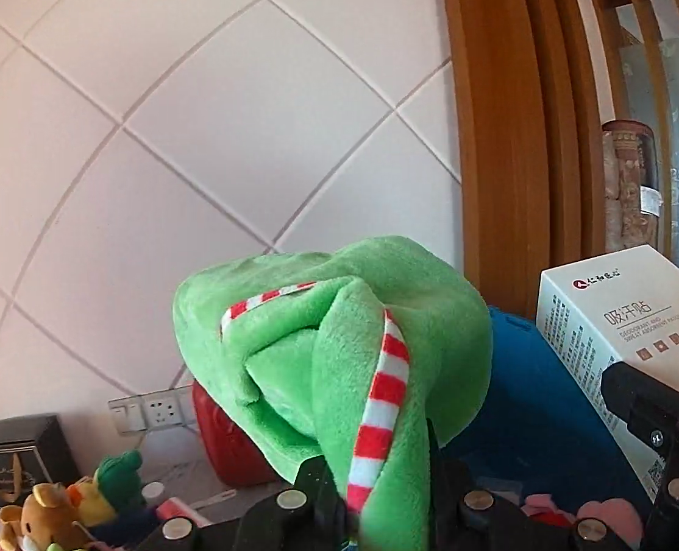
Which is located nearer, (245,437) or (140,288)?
(245,437)

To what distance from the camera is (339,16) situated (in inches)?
27.63

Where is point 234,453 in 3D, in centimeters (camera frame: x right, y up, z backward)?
(-18.7, -29.7, -57.4)

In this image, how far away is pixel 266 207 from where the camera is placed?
0.71 metres

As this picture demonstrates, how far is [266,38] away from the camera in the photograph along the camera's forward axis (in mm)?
662

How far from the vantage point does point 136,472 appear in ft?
1.75

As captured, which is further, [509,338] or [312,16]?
[312,16]

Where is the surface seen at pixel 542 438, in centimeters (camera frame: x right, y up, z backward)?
(30.5, -23.9, -46.6)

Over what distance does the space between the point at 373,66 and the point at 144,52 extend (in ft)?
1.60

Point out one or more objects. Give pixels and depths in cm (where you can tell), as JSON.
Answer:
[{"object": "black box", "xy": [17, 457]}, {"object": "blue plastic bin", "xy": [541, 396], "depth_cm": 47.8}, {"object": "red case", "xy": [230, 445], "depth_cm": 57.0}, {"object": "green plush toy", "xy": [334, 347], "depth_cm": 9.0}, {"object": "brown bear", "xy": [47, 518]}]

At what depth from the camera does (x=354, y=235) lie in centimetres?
78.1

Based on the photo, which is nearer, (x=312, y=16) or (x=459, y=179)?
(x=312, y=16)

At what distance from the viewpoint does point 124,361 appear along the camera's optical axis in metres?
0.64

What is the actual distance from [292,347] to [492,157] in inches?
30.73

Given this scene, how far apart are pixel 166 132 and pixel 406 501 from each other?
2.413 ft

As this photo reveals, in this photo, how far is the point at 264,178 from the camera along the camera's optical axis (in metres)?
0.71

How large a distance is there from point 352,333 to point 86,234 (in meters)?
0.71

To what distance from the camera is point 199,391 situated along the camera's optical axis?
0.58 meters
